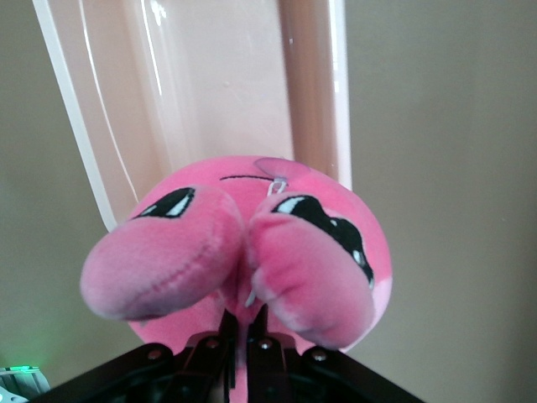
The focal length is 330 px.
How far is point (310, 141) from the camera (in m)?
0.405
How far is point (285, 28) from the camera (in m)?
0.370
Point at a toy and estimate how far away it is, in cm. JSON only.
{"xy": [237, 234], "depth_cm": 12.2}
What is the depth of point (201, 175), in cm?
15.7
